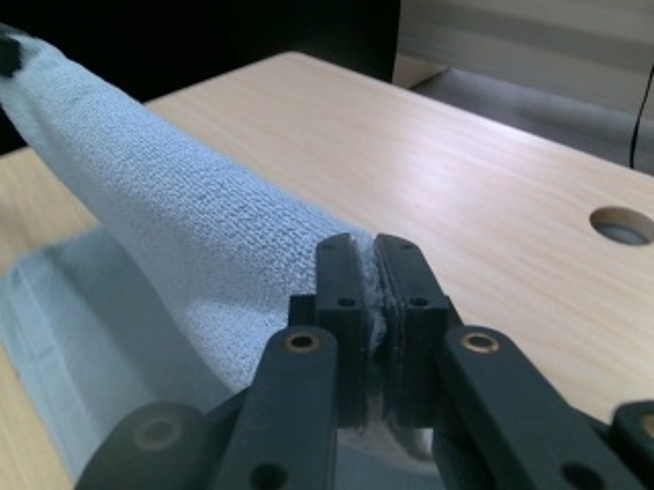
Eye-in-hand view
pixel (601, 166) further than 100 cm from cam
No.

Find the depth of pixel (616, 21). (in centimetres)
123.1

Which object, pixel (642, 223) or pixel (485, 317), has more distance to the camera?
pixel (642, 223)

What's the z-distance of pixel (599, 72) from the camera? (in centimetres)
133.1

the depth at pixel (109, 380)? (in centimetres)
28.7

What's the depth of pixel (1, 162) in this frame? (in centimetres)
51.4

